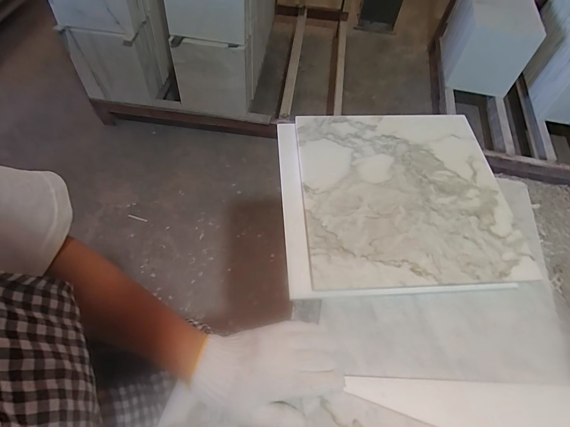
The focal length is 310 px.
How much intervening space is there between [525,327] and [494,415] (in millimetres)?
122

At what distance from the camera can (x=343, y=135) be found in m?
0.509

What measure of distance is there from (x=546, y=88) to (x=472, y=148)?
1.418 metres

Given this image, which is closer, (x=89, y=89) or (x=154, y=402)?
(x=154, y=402)

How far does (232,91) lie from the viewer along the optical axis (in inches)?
53.71

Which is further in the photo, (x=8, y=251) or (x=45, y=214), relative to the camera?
(x=45, y=214)

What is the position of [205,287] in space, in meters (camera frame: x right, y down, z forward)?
(-0.310, 0.286, 1.197)

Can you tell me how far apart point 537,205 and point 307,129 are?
0.386 m

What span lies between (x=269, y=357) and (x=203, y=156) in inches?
50.00

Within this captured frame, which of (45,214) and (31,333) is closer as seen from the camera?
(31,333)

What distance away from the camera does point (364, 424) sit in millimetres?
310

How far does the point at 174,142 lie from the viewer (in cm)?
150.6

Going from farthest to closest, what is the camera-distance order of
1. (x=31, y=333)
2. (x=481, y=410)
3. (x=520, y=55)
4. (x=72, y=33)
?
(x=520, y=55)
(x=72, y=33)
(x=481, y=410)
(x=31, y=333)

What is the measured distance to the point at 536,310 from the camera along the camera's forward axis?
1.319ft

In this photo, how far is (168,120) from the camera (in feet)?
4.759

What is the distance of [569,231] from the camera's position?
47.6 cm

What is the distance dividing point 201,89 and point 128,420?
52.76 inches

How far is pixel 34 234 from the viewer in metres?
0.269

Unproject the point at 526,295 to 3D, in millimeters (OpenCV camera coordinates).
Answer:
(317, 109, 407)

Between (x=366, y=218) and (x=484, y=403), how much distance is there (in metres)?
0.248

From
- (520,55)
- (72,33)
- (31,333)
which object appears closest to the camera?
(31,333)

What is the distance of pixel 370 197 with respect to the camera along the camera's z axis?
45.6cm

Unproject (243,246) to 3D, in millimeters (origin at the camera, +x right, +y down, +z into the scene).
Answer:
(-167, 135, 1247)
